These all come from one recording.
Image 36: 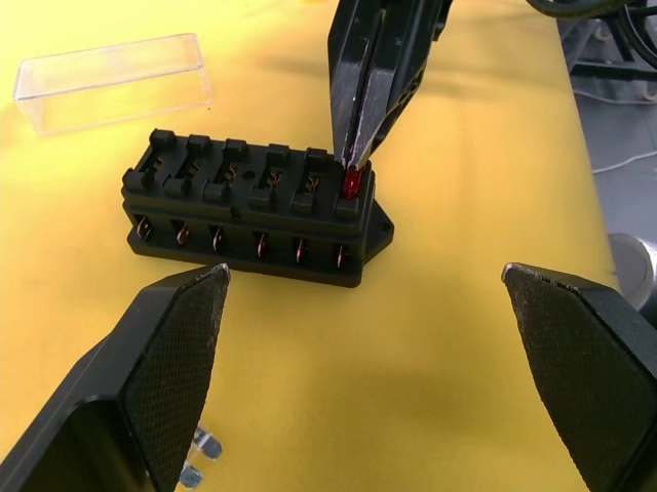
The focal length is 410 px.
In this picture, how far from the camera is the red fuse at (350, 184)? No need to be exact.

14 centimeters

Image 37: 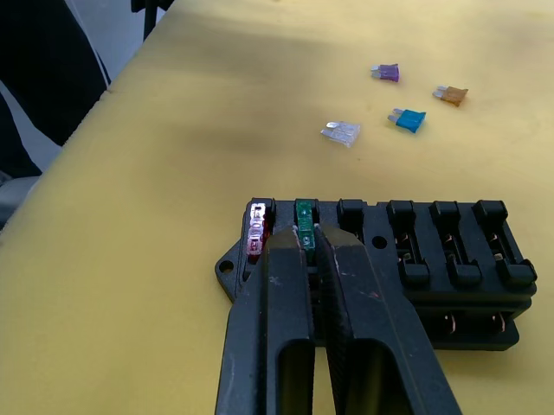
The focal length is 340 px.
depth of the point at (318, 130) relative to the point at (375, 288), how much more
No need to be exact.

12 centimeters

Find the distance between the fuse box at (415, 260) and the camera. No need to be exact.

12 centimeters

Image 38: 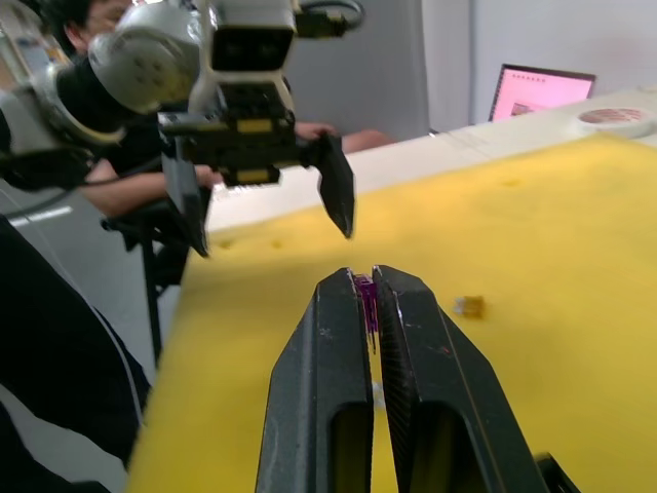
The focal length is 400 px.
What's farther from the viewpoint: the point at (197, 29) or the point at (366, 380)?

The point at (197, 29)

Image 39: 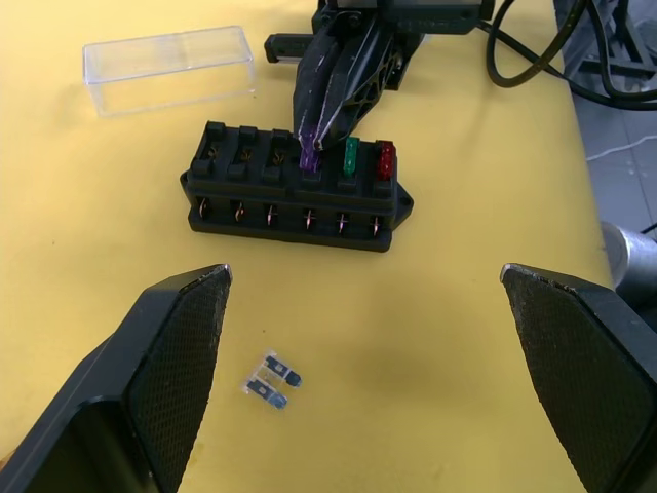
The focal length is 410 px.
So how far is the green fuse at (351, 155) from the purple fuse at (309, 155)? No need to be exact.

2 centimeters

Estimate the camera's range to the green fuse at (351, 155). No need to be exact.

17 centimeters

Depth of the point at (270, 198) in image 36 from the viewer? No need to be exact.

14 centimeters

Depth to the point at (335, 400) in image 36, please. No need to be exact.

13 centimeters

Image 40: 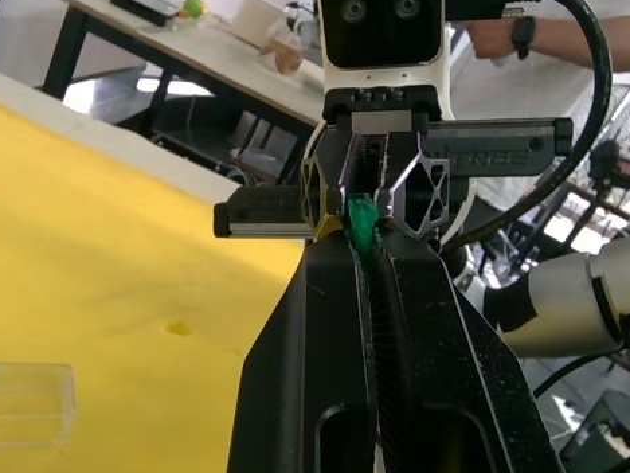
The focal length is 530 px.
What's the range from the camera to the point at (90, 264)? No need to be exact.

41 centimeters

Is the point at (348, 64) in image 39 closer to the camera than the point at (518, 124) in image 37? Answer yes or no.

Yes

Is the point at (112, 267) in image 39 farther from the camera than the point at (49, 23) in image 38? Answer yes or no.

No

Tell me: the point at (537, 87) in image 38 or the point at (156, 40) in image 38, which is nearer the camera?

The point at (156, 40) in image 38

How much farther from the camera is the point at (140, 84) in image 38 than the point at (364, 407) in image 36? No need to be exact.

16 centimeters

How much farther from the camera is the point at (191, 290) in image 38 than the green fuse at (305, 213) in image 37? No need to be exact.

23 centimeters

